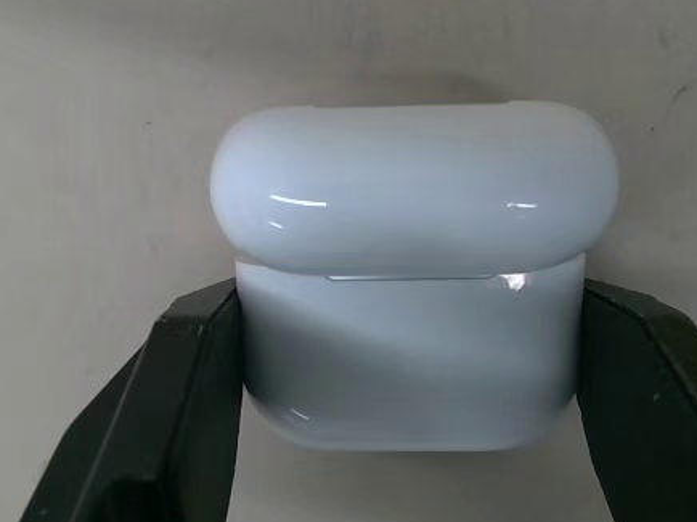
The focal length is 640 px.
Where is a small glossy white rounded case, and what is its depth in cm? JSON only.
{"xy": [411, 240], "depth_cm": 7.8}
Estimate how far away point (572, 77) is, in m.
0.093
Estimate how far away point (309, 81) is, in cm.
9.6
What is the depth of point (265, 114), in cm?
8.5
